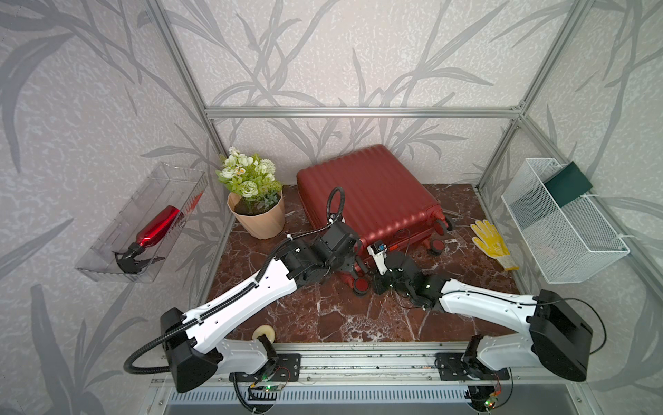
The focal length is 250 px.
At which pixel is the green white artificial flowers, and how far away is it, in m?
(259, 189), 0.862 m
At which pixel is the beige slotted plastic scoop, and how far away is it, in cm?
(450, 201), 117.8 cm
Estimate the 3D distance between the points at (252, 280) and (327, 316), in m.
0.472
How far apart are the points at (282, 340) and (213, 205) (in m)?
0.617
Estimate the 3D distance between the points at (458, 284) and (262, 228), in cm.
70.1
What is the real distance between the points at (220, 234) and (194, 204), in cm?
40.2
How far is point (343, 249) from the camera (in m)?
0.540
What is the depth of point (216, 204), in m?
1.092
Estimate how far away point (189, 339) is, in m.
0.390
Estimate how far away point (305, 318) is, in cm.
84.3
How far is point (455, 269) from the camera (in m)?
0.967
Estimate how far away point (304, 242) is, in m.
0.513
